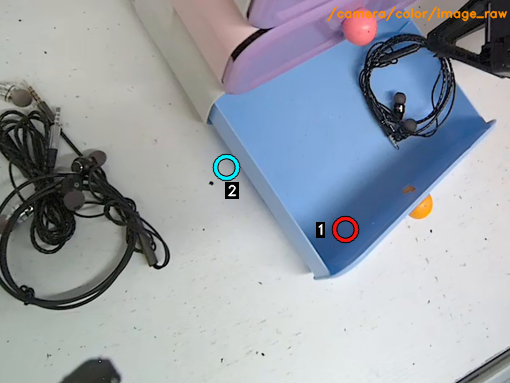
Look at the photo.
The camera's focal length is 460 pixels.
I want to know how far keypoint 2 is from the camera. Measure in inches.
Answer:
14.8
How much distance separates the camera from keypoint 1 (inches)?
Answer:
14.9
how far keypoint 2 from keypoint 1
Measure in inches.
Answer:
4.2
